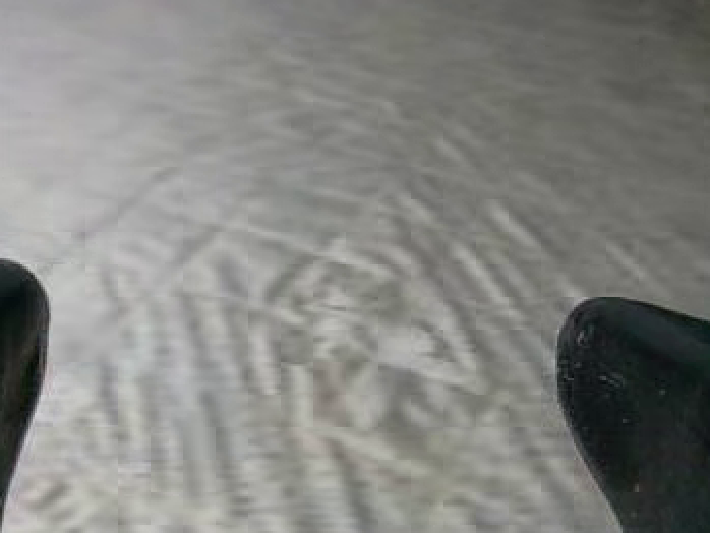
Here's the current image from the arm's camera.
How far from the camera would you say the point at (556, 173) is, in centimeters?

The point at (556, 173) sits about 90.8 cm away.

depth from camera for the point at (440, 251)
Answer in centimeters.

Roughly 77.2 cm from the viewpoint.

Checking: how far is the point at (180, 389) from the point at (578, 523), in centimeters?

Looks like 28.6 cm.

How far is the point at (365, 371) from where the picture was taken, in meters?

It's roughly 0.637 m from the lens.

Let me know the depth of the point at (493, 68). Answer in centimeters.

112.1 cm or so.

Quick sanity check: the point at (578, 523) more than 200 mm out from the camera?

Yes

